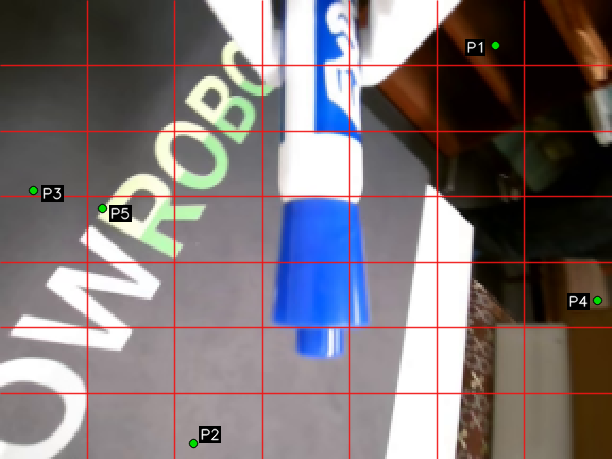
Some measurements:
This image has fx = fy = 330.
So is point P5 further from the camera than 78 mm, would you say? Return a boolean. True
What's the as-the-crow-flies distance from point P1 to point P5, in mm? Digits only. 1689
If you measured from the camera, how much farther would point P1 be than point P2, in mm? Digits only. 1236
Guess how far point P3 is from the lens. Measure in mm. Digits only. 139
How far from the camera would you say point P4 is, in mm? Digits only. 1354
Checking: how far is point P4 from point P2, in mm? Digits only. 1744
